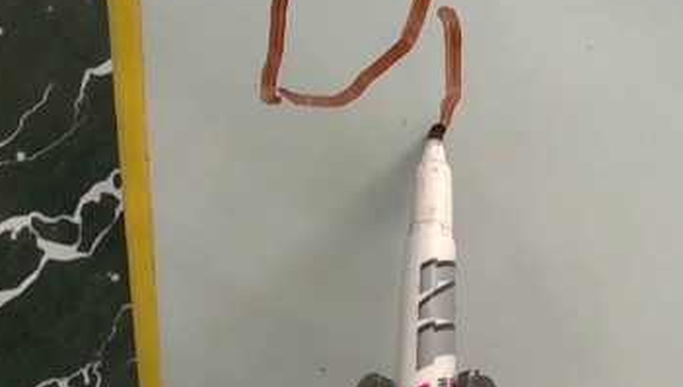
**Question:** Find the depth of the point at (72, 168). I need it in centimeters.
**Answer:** 35.8 centimeters

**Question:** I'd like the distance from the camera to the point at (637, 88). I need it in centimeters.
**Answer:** 18.0 centimeters

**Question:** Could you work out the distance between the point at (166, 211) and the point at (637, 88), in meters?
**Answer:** 0.114 meters

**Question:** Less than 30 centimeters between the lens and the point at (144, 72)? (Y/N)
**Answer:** Y

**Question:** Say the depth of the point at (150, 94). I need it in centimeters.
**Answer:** 19.7 centimeters

